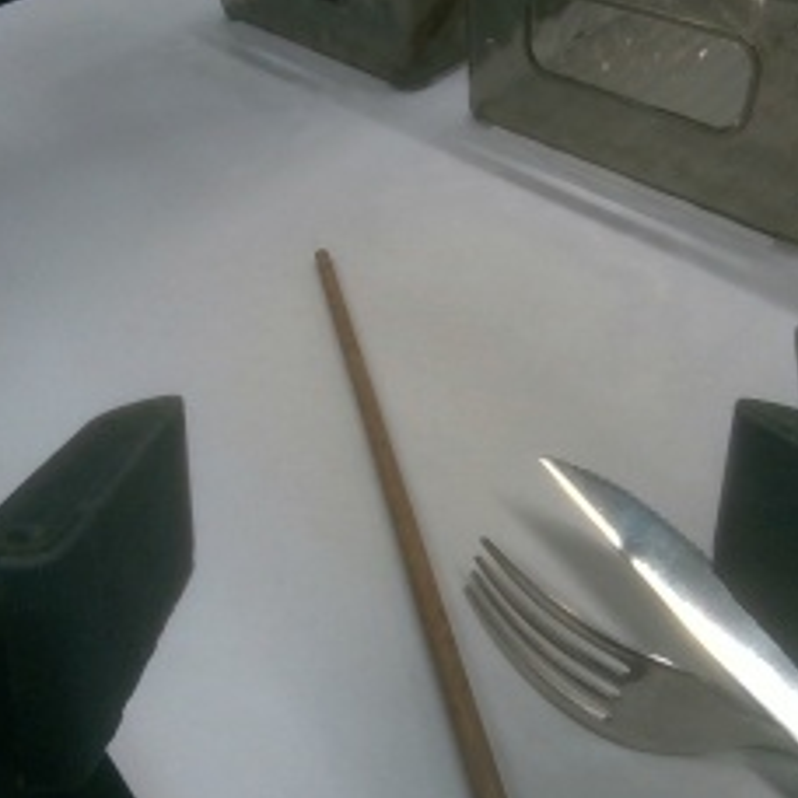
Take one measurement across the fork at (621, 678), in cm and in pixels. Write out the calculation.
True span ~ 1.9 cm
Opposite edges: (592, 726), (638, 652)
Span in pixels = sqrt((638 - 592)**2 + (726 - 652)**2) = 87 px
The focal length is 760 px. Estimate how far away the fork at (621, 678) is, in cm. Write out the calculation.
Distance from the camera = focal length * true span / span in pixels = 760 * 1.9 / 87 = 16.6 cm
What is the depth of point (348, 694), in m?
0.168
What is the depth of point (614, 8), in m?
0.239
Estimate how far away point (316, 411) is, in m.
0.223
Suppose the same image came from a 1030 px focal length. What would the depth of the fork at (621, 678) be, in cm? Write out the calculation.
Distance from the camera = focal length * true span / span in pixels = 1030 * 1.9 / 87 = 22.5 cm
